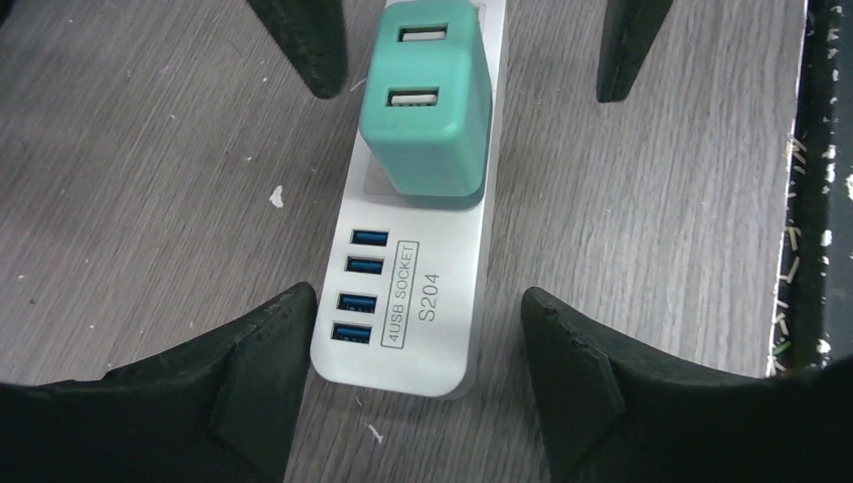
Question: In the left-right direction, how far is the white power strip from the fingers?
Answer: Left 0.7cm

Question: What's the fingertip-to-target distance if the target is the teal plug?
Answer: About 6.8cm

